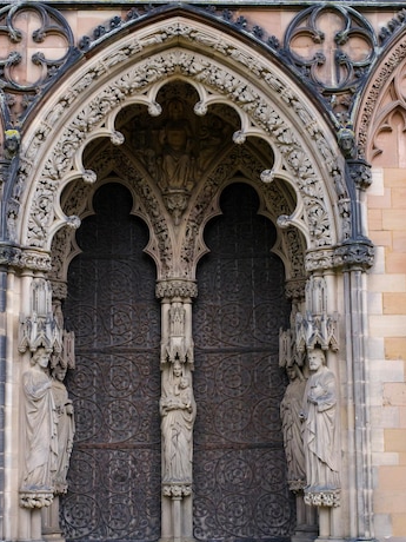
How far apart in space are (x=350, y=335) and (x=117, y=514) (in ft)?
14.9

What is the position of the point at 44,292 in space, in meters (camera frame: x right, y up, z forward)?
(-2.10, -0.29, 13.56)

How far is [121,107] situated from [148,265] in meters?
2.82

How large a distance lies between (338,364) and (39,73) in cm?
552

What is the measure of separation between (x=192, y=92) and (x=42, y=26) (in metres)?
2.31

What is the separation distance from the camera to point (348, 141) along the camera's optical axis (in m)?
13.6

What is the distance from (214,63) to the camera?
14183mm

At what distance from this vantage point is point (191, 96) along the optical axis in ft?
49.0

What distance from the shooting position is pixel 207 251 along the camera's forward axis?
51.8ft

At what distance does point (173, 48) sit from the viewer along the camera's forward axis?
14.2 metres

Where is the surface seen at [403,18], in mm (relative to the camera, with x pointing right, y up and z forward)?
(2700, 3407, 14108)

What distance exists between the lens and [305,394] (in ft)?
44.6

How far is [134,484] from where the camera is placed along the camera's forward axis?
49.9 ft

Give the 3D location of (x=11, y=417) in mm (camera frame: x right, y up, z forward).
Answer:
(-2428, -1854, 12962)

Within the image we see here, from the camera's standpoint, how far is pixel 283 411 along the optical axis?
15093 millimetres

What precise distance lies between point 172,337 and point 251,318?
130 cm

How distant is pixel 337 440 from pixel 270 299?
3206 mm

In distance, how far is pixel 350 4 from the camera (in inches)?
557
